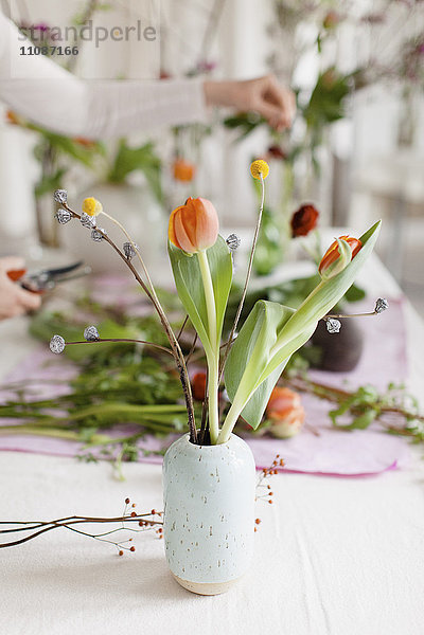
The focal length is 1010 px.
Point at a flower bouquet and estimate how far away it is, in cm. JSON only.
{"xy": [234, 363], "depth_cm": 85.7}
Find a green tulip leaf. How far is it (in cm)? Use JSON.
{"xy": [282, 336], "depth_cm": 83.9}
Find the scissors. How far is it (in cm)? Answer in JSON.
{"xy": [48, 276], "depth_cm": 147.1}
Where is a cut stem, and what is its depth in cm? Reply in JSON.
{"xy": [247, 282], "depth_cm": 83.5}
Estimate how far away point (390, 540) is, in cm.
95.9
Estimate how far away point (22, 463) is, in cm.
112.3
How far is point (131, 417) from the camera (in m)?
1.20
